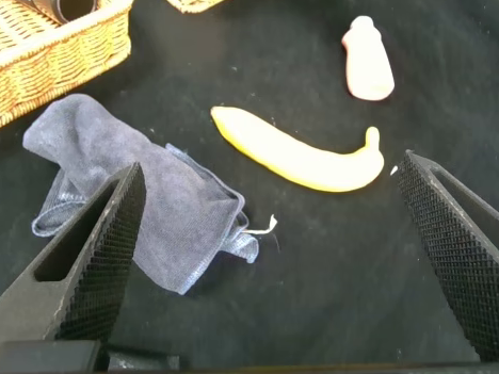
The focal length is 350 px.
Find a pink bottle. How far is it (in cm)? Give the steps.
Position in the image: (368, 66)
Opposite edges: (346, 64), (385, 54)
Size in pixels = √((385 − 346)² + (64 − 54)²) = 40 px
True size ≈ 4.8 cm
Depth = focal length × true size ÷ size in pixels = 350 × 4.8 ÷ 40 = 42.0 cm
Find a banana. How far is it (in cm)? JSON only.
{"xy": [325, 171], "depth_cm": 31.8}
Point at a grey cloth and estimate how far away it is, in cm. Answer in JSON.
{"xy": [194, 221], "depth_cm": 24.1}
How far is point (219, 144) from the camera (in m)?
0.332
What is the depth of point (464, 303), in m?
0.087
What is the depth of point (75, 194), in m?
0.260
